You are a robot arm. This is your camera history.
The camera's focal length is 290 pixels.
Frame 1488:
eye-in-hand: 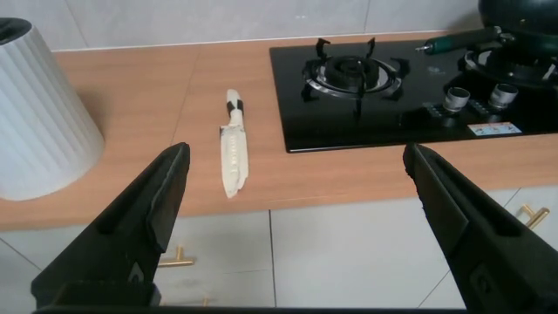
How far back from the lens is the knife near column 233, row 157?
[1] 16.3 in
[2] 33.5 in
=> [1] 16.3 in
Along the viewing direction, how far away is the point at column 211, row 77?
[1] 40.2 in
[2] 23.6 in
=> [2] 23.6 in
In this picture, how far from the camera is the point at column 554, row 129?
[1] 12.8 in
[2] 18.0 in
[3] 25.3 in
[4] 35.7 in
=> [2] 18.0 in
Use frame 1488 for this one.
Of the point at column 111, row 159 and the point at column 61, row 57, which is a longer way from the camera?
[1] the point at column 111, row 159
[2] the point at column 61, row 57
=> [2] the point at column 61, row 57
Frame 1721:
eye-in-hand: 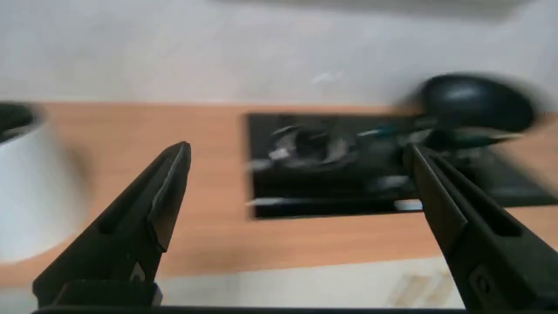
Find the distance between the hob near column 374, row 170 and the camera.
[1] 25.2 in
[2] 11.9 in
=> [1] 25.2 in
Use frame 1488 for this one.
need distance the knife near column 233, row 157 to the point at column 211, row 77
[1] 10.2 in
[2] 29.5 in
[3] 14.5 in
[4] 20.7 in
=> [1] 10.2 in
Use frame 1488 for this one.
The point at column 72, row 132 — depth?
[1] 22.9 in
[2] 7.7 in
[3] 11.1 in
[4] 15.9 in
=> [4] 15.9 in
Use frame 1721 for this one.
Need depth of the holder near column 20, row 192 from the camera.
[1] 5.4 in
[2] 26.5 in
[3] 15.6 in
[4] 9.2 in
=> [3] 15.6 in
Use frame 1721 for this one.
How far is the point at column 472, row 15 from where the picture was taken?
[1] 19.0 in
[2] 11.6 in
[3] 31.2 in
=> [3] 31.2 in
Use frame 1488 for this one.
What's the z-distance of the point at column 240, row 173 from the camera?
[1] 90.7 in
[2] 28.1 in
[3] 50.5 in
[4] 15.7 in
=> [4] 15.7 in
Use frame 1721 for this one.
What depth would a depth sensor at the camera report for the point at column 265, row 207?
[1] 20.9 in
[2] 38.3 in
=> [1] 20.9 in
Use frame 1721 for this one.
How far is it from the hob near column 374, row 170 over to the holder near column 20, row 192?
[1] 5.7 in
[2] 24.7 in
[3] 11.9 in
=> [2] 24.7 in
